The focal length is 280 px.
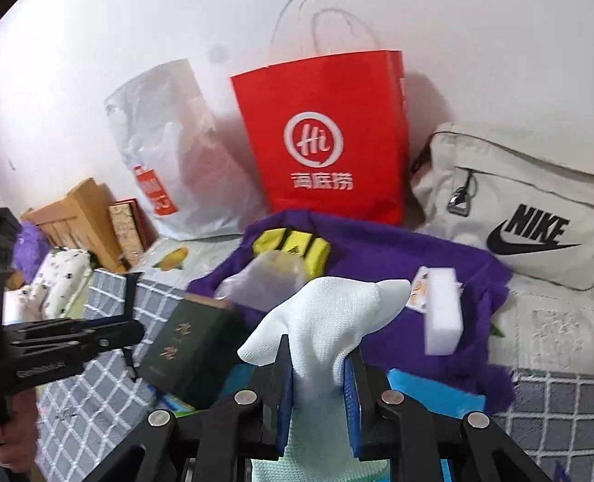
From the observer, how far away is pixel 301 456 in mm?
90

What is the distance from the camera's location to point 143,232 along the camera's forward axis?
85.2 cm

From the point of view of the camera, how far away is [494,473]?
3.5 cm

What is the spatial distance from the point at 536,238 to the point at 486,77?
267mm

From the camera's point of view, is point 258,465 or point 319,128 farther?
point 319,128

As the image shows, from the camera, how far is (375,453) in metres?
0.058

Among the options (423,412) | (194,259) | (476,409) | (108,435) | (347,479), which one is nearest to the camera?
(423,412)

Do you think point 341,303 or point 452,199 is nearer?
point 341,303

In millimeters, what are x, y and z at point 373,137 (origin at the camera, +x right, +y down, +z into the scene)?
(96, -136, 341)

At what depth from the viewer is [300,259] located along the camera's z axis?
0.371 meters

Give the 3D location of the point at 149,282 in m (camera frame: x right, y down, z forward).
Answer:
(-0.252, 0.063, 0.431)

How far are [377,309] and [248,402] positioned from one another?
63mm

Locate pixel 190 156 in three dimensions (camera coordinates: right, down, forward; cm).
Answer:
(-16.7, -13.5, 40.7)

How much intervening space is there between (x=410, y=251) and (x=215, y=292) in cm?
26.2

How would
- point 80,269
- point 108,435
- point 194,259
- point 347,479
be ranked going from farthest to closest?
1. point 80,269
2. point 194,259
3. point 108,435
4. point 347,479

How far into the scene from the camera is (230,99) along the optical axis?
0.507m

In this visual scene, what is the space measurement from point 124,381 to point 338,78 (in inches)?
19.19

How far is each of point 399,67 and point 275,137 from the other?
209mm

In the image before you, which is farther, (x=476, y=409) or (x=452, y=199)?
(x=452, y=199)

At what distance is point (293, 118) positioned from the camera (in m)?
0.368

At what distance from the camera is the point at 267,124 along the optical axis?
39.6cm

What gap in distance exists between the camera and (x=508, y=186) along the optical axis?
277 mm

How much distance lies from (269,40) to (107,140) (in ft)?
1.971
